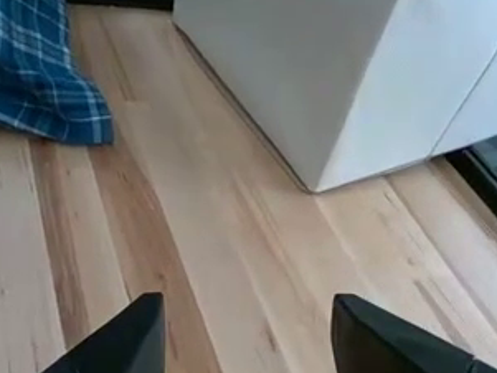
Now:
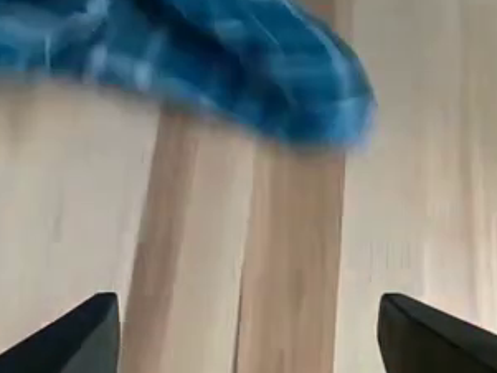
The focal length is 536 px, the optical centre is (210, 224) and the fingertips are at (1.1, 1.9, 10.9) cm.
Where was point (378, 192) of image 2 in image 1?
[183, 199]
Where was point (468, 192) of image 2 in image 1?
[243, 200]
